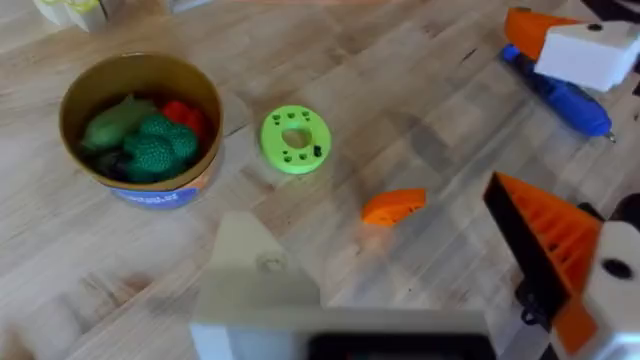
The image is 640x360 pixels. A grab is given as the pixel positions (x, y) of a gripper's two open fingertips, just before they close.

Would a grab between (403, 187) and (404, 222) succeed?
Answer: Yes

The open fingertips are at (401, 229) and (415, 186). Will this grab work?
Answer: Yes

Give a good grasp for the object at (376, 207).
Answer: [[393, 175], [397, 231]]

